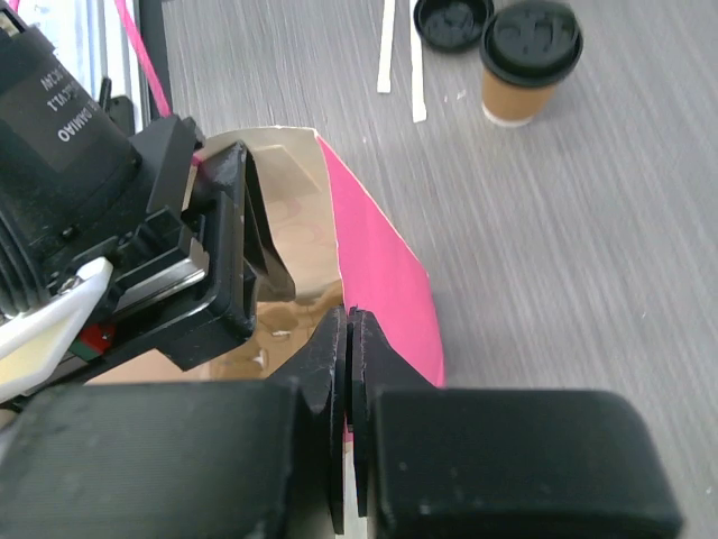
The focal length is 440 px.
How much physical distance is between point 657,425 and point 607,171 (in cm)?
24.8

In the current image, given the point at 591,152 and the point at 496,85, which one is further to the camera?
the point at 591,152

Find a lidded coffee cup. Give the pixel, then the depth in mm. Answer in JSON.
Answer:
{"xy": [530, 62], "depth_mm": 372}

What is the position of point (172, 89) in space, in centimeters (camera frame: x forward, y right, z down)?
(53.6, -23.2, -22.1)

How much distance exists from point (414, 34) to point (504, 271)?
11.72 inches

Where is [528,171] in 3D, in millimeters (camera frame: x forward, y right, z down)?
(458, 176, -102)

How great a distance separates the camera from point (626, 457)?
3.2 cm

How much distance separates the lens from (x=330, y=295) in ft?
1.23

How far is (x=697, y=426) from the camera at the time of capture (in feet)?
1.26

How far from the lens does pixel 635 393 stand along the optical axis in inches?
15.62

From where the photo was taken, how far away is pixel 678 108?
45.6cm

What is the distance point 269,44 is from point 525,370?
472 mm

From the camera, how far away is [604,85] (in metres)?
0.47

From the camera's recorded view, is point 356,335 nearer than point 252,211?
Yes

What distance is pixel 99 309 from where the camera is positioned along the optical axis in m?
0.11

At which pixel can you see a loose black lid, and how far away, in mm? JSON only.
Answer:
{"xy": [452, 20], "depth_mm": 503}

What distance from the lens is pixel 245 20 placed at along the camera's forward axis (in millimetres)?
547

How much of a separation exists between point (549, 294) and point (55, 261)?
16.17 inches

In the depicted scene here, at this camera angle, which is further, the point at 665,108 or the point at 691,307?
the point at 665,108
